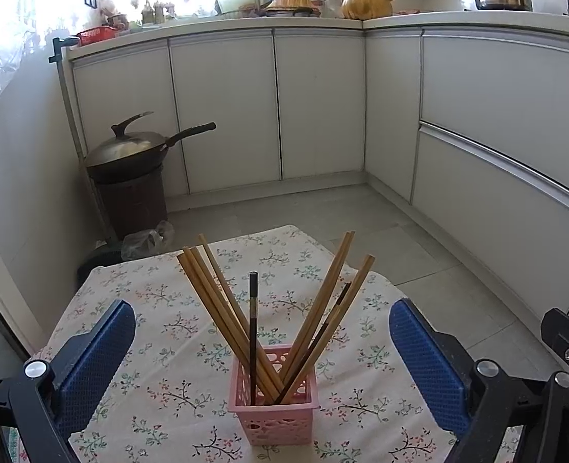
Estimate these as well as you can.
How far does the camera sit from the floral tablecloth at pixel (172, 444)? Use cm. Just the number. 28.4
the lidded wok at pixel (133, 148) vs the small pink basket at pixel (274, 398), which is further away lidded wok
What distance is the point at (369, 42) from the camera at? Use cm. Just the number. 110.9
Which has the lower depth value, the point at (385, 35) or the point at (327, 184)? point at (385, 35)
